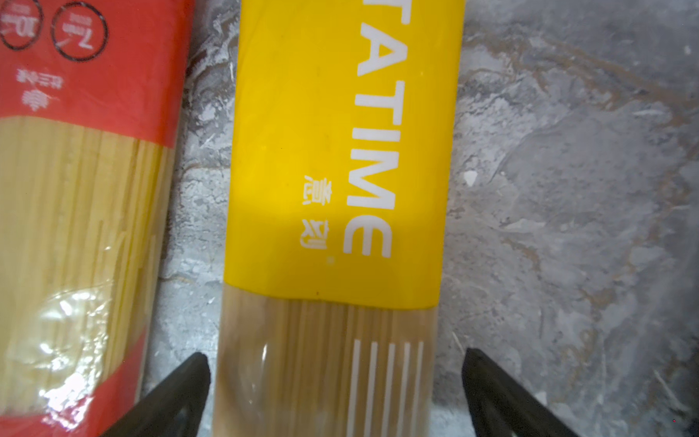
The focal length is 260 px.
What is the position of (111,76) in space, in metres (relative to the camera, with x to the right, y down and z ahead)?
(-0.090, -0.051, 0.092)

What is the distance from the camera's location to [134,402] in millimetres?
111

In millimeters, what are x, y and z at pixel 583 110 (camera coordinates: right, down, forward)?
(89, -39, 106)

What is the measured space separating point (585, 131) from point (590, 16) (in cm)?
4.0

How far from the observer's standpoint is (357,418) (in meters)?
0.082

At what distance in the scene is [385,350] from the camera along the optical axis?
0.272ft

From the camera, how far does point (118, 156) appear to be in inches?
3.73

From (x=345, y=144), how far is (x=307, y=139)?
13 millimetres

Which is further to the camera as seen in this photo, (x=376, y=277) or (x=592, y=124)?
(x=592, y=124)

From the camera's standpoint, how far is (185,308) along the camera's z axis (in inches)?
4.55

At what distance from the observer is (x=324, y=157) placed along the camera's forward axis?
84 millimetres

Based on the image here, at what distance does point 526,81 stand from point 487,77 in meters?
0.015

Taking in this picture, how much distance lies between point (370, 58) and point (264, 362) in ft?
0.323

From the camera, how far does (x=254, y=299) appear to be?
8.4 centimetres

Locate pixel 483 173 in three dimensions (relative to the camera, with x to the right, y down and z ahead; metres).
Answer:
(0.053, -0.017, 0.108)

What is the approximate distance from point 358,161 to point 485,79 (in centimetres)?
6.7

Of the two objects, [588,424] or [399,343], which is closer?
[399,343]

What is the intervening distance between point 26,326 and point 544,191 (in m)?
0.210

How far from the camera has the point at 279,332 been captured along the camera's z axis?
82 millimetres

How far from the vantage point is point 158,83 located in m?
0.098
